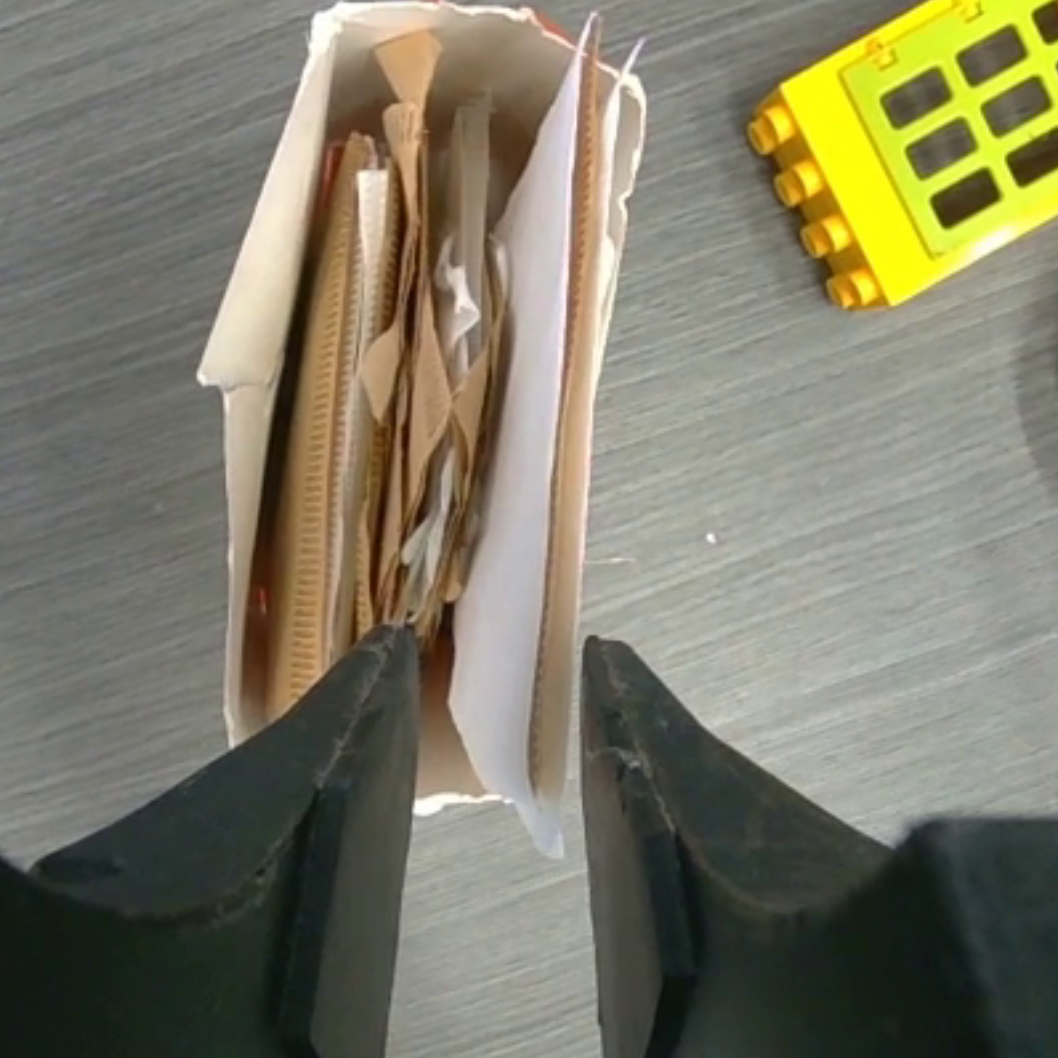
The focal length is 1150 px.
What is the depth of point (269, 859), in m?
0.075
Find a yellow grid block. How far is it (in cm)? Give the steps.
Location: (1016, 94)
Edges: (921, 6), (1041, 222)
Apparent span = √((1041 - 921)² + (222 - 6)²) = 247 px
True span ≈ 6.3 cm
Distance from the camera = focal length × true span / apparent span = 1150 × 6.3 / 247 = 29.3 cm
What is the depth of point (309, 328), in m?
0.211
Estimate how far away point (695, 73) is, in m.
0.321
